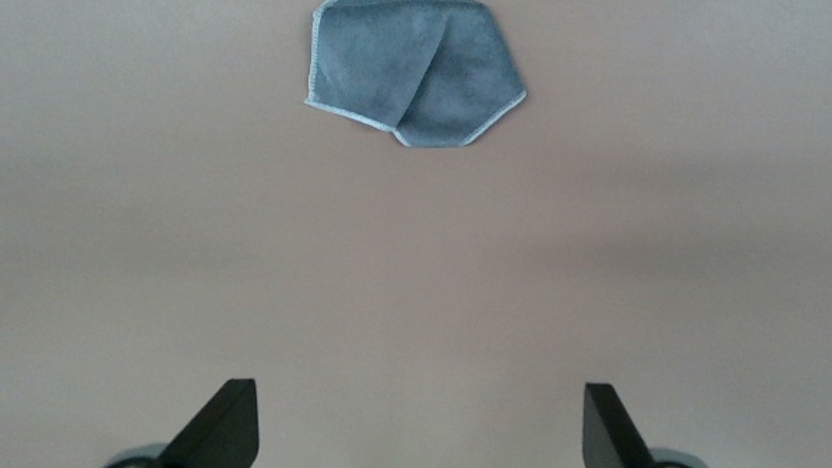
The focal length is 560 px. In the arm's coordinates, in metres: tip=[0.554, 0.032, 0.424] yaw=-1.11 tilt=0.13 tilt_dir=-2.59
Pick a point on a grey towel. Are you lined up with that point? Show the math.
Grey towel: pixel (412, 61)
Going straight down, the gripper lands at: (443, 151)
Gap right in the picture: about -0.028 m
Gap up in the picture: about 0.092 m
Picture right, in the arm's axes = (cos(yaw), sin(yaw)) = (cos(-1.11), sin(-1.11)) = (0.445, -0.896)
Picture up, in the arm's axes = (-sin(yaw), cos(yaw)) = (0.896, 0.445)
Move = gap right * picture right + gap up * picture up = -0.028 * (0.445, -0.896) + 0.092 * (0.896, 0.445) = (0.070, 0.066) m
Goal = tip + move = (0.554, 0.032) + (0.070, 0.066) = (0.624, 0.098) m
Distance to move = sqrt(0.070^2 + 0.066^2) = 0.096 m
Lined up (within 0.02 m)? 0.096 >= 0.02, so no
